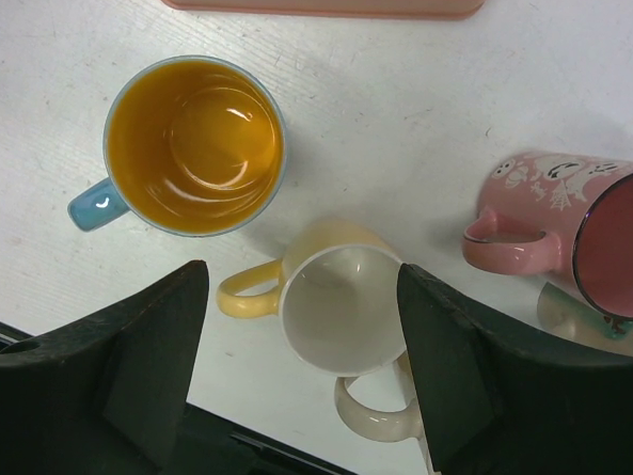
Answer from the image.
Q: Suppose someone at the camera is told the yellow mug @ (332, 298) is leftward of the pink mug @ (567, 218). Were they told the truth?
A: yes
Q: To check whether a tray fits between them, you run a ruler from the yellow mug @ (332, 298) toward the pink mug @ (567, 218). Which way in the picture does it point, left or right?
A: right
